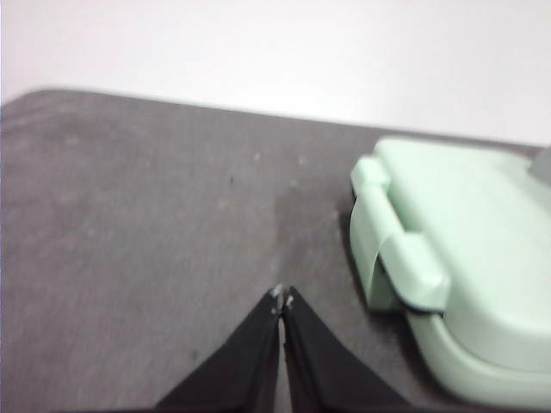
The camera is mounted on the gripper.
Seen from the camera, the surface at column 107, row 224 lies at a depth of 35.4 cm.
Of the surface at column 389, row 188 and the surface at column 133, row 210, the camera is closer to the surface at column 389, row 188.
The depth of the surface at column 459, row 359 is 22.0 cm.
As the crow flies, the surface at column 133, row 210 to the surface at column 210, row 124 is 26.0 cm.
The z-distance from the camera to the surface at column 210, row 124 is 60.2 cm.
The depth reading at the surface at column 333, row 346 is 8.5 cm.
